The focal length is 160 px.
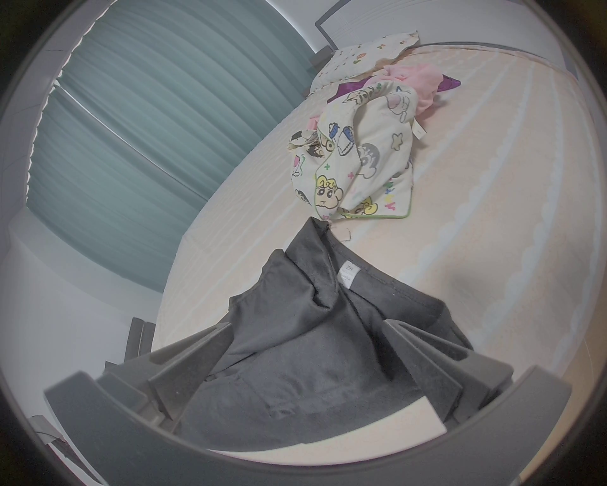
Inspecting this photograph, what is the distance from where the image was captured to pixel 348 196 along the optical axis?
0.563 ft

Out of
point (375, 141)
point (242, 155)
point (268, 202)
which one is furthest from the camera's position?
point (242, 155)

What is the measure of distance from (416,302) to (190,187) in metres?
1.74

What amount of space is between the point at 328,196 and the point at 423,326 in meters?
0.16

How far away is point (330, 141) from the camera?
190mm

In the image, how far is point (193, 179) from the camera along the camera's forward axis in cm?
126.5

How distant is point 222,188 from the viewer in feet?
3.15

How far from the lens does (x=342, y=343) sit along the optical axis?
13.4cm

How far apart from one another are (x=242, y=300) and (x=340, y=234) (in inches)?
7.41

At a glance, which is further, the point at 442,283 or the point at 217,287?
the point at 217,287

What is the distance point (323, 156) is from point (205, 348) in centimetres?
28.3

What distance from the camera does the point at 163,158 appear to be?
3.410 ft

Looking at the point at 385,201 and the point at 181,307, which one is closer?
the point at 385,201

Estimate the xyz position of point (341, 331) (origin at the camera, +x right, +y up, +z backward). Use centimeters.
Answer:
(3.6, -8.2, -14.2)

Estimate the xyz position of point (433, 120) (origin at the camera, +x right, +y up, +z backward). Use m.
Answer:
(0.214, 0.202, -0.184)

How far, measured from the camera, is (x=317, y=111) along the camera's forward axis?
1.798 ft

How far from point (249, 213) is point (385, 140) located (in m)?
0.37

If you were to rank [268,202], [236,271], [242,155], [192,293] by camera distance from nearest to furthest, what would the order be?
[236,271], [268,202], [192,293], [242,155]

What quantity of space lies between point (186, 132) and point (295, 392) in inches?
66.29

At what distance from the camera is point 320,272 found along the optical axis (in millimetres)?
189

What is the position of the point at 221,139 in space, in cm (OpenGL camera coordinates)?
(-70.6, 89.2, -116.9)

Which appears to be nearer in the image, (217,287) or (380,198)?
(380,198)

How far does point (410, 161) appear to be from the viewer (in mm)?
174
